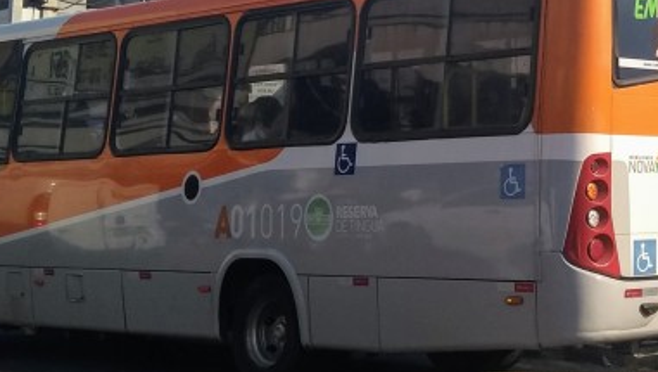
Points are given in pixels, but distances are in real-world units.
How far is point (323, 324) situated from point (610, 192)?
239cm

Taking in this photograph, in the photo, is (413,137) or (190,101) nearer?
(413,137)

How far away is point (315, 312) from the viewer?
9032 mm

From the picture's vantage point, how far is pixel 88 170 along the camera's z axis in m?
10.9

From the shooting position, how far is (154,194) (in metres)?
10.3

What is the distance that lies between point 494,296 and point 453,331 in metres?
0.41

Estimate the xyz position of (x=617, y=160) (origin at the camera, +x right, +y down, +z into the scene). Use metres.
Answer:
(1.76, -0.16, 7.69)

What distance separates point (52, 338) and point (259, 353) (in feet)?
16.0

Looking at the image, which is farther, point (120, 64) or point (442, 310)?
point (120, 64)

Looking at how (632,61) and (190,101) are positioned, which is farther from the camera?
(190,101)

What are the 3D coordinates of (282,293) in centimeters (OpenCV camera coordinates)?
(-35, 80, 947)

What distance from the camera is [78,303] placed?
10993 millimetres

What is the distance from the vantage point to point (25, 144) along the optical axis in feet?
38.4

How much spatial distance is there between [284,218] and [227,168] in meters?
0.77

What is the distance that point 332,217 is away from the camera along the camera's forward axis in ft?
29.3

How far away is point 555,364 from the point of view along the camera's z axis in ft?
36.8

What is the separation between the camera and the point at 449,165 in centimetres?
818

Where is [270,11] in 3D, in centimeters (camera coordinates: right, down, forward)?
(-45, -134, 965)

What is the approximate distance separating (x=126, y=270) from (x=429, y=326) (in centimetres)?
329

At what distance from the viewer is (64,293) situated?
1110 centimetres

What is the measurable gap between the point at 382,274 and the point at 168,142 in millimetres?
2583
